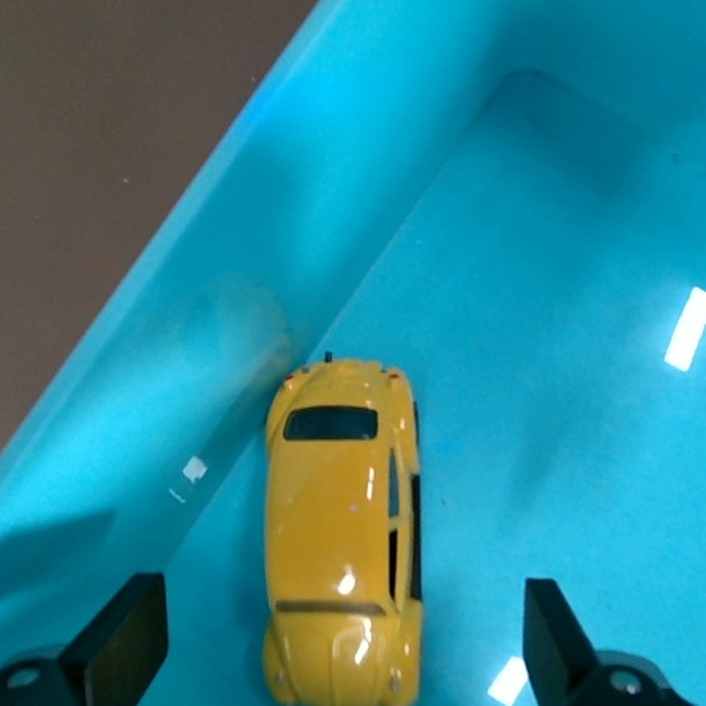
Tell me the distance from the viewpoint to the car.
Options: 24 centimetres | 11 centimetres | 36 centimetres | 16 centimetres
16 centimetres
